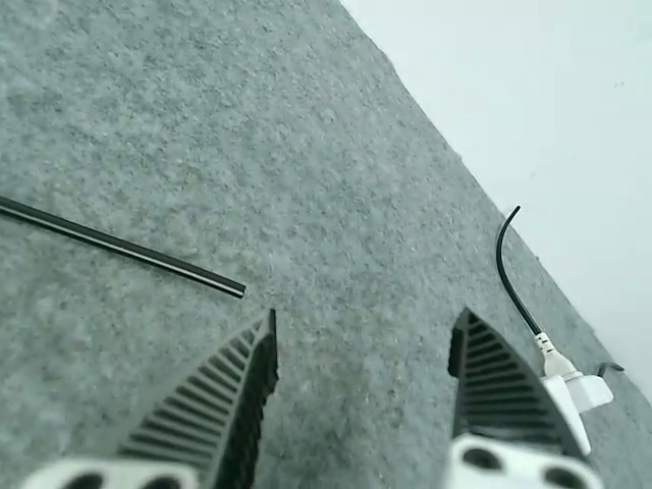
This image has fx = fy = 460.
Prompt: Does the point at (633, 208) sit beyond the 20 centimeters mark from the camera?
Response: Yes

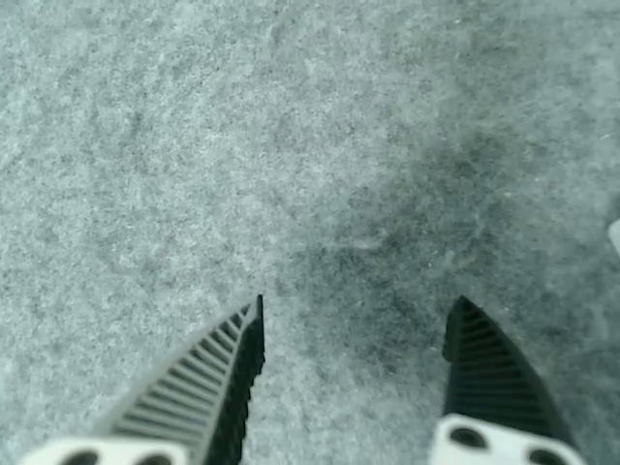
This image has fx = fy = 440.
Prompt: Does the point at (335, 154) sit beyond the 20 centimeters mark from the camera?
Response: No

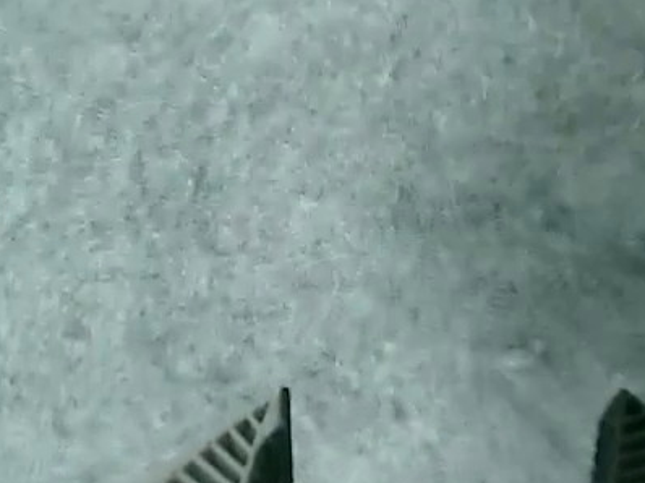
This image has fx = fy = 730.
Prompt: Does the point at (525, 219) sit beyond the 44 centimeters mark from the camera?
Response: No

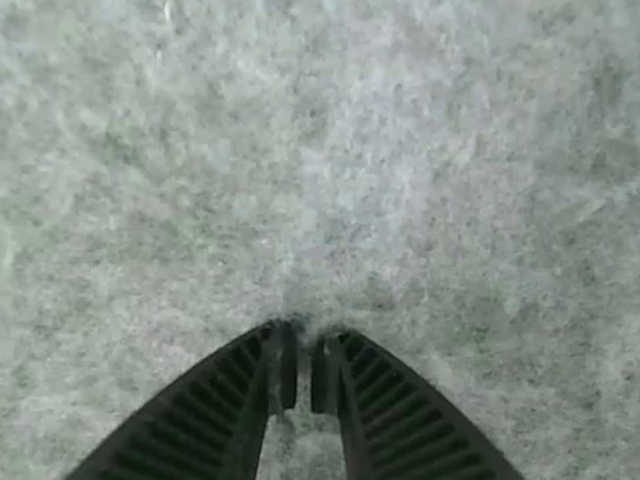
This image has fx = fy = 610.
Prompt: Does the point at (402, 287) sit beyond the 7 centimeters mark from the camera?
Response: Yes

